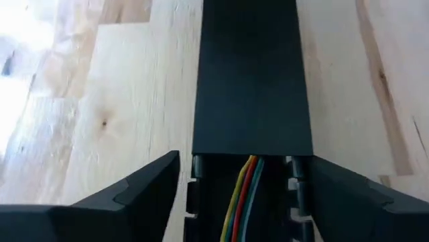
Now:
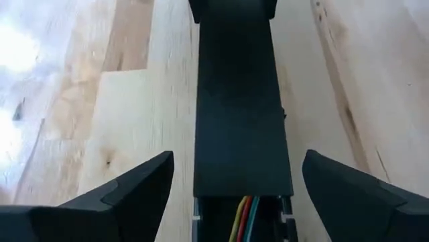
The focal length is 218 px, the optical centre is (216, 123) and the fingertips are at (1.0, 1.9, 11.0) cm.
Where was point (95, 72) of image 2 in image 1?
[91, 25]
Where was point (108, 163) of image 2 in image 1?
[105, 124]
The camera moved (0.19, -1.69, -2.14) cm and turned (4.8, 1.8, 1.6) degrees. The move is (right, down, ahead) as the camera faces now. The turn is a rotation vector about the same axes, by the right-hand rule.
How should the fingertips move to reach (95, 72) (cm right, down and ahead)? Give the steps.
In image 1: (91, 25)
Lens distortion: small
Without the rotation = (91, 25) rotated by (-4.8, -1.8, -1.6) degrees = (84, 48)
Parallax in y = 48 - 72 = -24 px
Pixels from centre = 48 - 123 = -75 px
Depth = (focal length * move down - pixels from centre * move ahead) / parallax = (218 * (-1.69) - (-75) * (-2.14)) / (-24) = (-368.42 - 160.5) / (-24) = -528.92 / (-24) = 22.0 cm
Right of the camera = (x - centre x) * depth / focal length = (95 - 216) * 22.0 / 218 = -12.2 cm
Down from the camera = (y - centre y) * depth / focal length = (72 - 123) * 22.0 / 218 = -5.1 cm
Offset = (right, down, depth) - fingertips = (-12.2, -5.1, 22.0) - (1.0, 1.9, 11.0) = (-13.2, -7.0, 11.0) cm
Is that point where the fingertips would close? no
